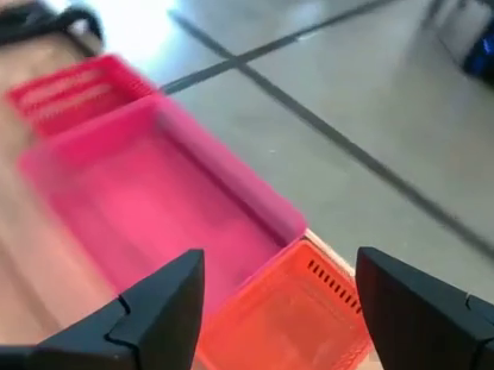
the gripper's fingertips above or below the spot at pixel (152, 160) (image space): below
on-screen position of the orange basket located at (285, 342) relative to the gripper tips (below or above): below
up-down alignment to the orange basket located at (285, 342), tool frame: down: 20.6 centimeters
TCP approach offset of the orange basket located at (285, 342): 21.2 centimeters
